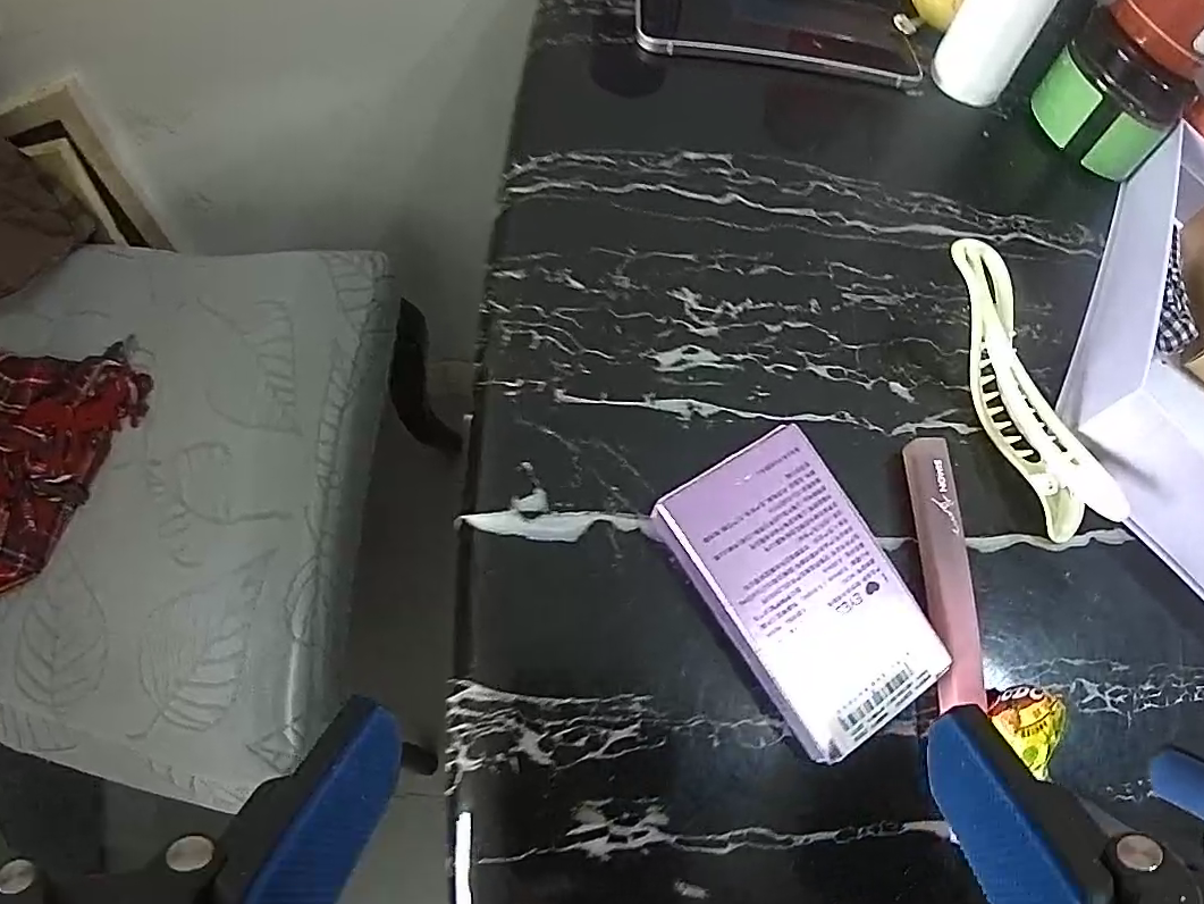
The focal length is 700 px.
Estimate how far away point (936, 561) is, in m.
0.206
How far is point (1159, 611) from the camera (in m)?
0.225
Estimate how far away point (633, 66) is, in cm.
26.8
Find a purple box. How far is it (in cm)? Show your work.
Pixel: (764, 533)
Edge pixels: (717, 465), (892, 719)
Span in the image = √((892 − 717)² + (719 − 465)²) = 308 px
Physical span ≈ 9.0 cm
Distance from the camera = focal length × physical span / span in the image = 700 × 9.0 / 308 = 20.5 cm
